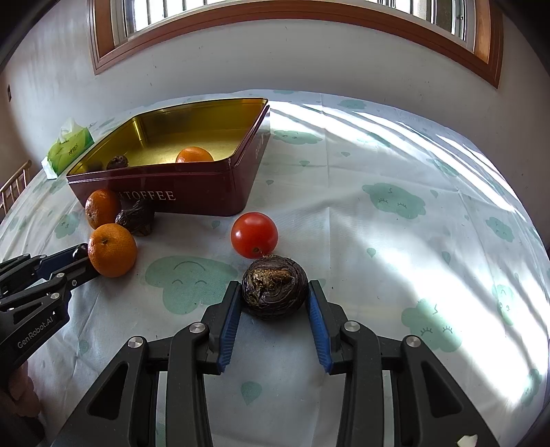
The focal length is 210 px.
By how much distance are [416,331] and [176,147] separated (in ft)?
1.09

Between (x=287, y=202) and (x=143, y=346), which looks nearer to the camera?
(x=143, y=346)

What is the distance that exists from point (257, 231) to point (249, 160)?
76 mm

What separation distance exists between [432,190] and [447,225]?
2.22 inches

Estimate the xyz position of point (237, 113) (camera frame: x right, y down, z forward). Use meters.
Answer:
(-0.052, -0.169, 0.262)

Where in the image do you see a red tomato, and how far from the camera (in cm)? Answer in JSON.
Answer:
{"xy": [254, 234], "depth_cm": 12.8}

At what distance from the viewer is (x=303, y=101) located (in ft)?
1.25

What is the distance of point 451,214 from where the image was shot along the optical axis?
16.9 centimetres

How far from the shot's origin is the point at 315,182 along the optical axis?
0.20m

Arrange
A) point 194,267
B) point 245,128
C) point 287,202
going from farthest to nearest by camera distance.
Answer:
point 245,128, point 287,202, point 194,267

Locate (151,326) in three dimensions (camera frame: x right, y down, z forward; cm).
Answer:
(-7.9, 6.0, 11.1)

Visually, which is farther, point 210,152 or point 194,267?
point 210,152

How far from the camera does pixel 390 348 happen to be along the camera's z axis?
6.7 centimetres

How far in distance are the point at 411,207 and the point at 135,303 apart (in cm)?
25.1

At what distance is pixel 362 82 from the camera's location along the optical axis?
45.2cm

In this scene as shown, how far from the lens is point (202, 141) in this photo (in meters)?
0.26

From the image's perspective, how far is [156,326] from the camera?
0.364 ft

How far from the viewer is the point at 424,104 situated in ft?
1.41

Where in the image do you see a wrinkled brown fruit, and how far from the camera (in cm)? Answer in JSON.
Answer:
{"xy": [273, 291], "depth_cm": 10.5}
